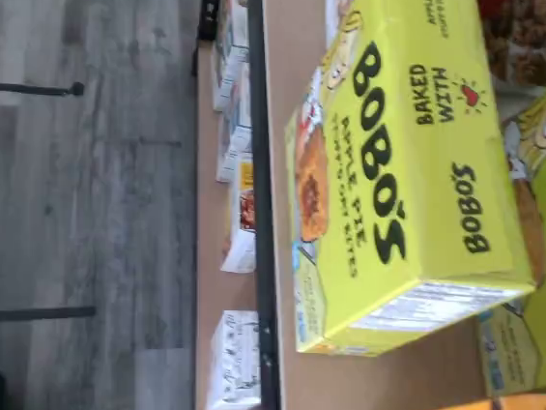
[request] I need to know which is nearer the camera, pixel x=443, y=16 or pixel x=134, y=31.
[reply] pixel x=443, y=16
[request] Distance of pixel x=299, y=182 relative to the lime-green box at x=394, y=162 (centimetres)? Number only.
[reply] 12.0
[request] distance camera the lime-green box at x=394, y=162
Answer in centimetres. Number only.
[reply] 23.2
[request] As seen in the photo, which lies farther from the camera: pixel x=170, y=86 or pixel x=469, y=47?
[reply] pixel x=170, y=86
[request] From where the camera sits, does pixel x=299, y=182 lie nearer than pixel x=146, y=154? Reply YES or NO.
[reply] YES.
[request] Could you estimate how far pixel x=84, y=77 is from the camera (centimetres)? Number only.
[reply] 123.6
[request] distance from pixel x=443, y=16 to pixel x=469, y=47 (centimetres)? Number only.
[reply] 1.8
